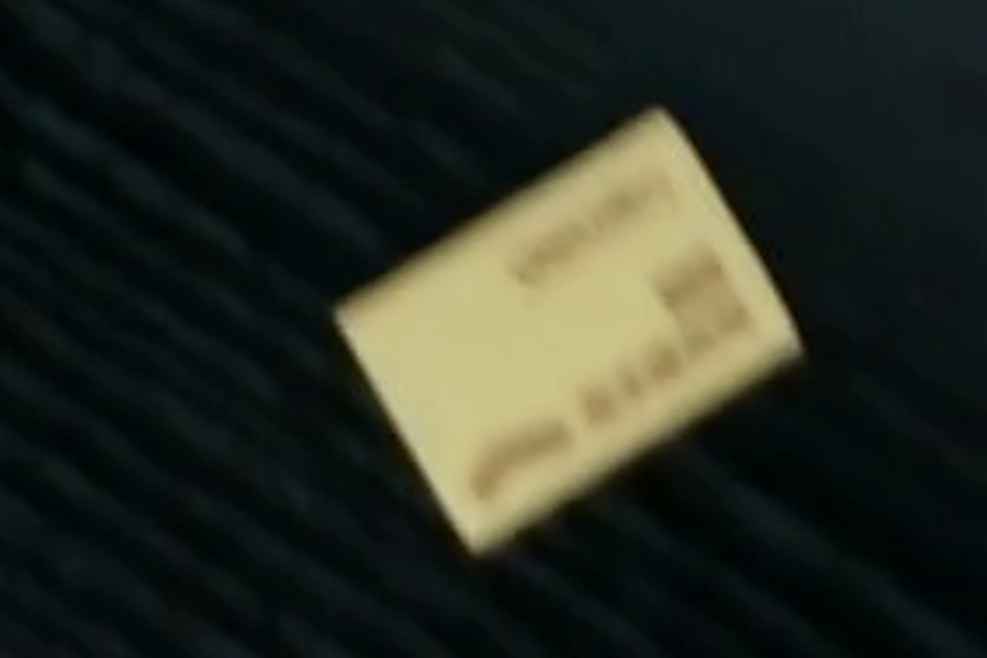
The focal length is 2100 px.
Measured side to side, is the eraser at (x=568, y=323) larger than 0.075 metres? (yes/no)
no
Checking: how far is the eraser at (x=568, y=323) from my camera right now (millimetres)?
184
